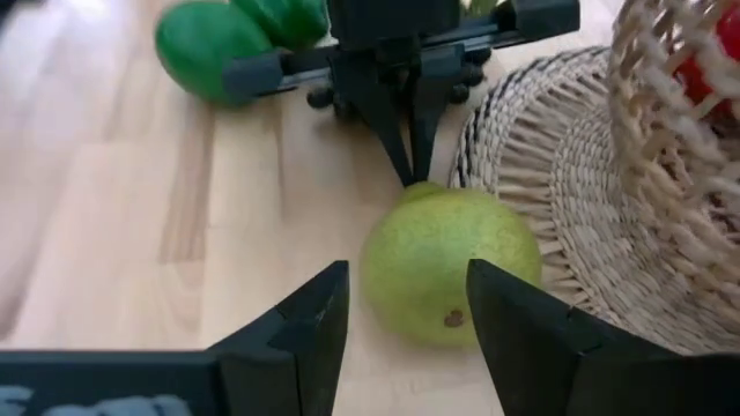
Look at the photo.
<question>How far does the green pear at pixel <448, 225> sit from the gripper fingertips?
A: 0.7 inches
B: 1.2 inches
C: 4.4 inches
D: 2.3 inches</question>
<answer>D</answer>
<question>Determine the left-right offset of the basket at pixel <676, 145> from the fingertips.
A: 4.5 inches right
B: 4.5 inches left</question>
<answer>A</answer>
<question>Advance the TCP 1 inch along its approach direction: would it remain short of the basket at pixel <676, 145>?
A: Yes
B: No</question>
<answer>A</answer>
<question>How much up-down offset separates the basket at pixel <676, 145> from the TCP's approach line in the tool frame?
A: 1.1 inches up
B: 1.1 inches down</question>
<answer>A</answer>
